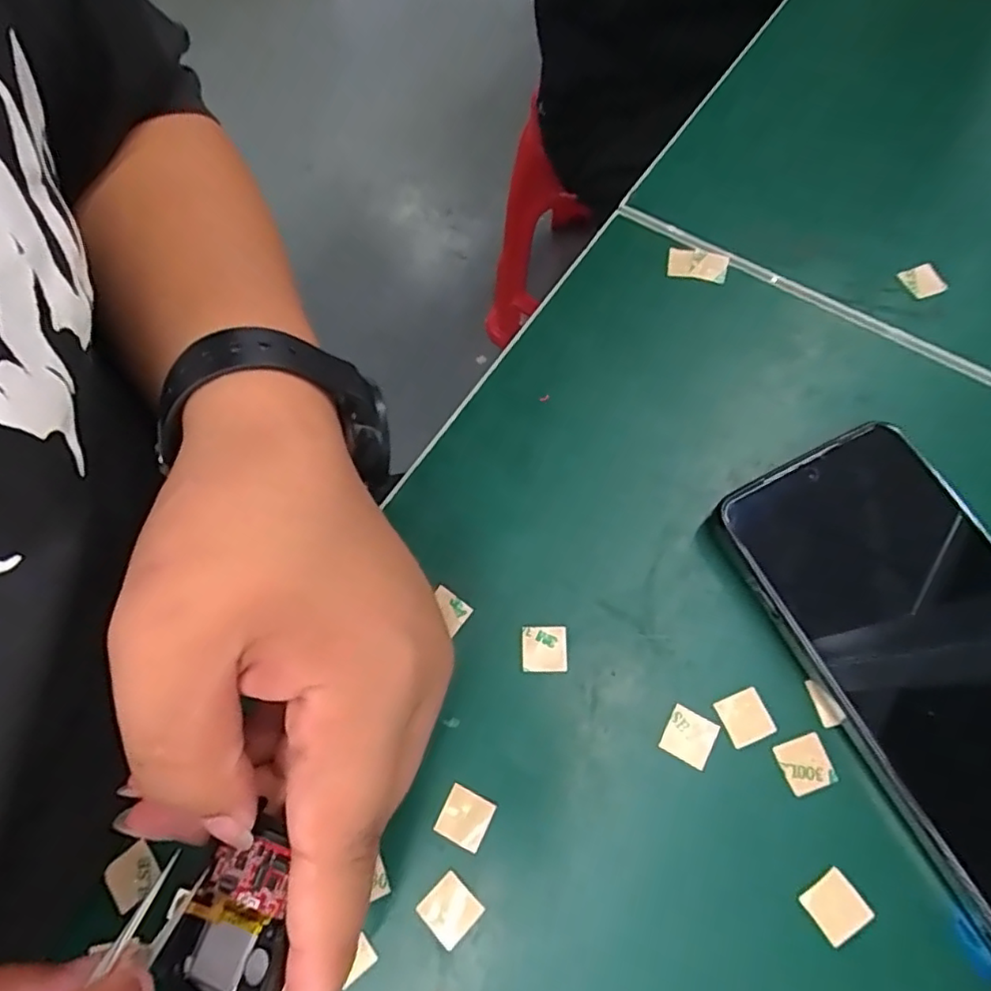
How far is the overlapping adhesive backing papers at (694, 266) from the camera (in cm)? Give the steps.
Edges: (667, 260), (728, 269)
Real size ≈ 2.7 cm
Size in pixels = √((728 − 667)² + (269 − 260)²) = 62 px
Focal length ≈ 620 px
Distance = focal length × real size ÷ size in pixels = 620 × 2.7 ÷ 62 = 27.0 cm
